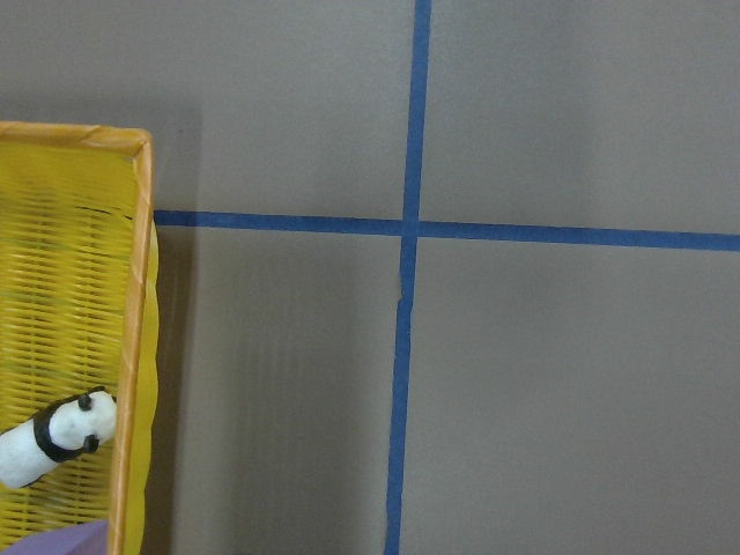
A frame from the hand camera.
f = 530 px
How far off is the point at (414, 252) from whoever took this picture in millimetres?

340 millimeters

How far would I have to move to get from the point at (51, 393) to the point at (177, 71) in a straight line in millimetres?

228 millimeters

Quick one: depth of the point at (435, 66) in millimetres?

339 millimeters

Estimate the real-world distance between the point at (435, 66) and the point at (91, 304). I need it in millimetres.

269 millimeters

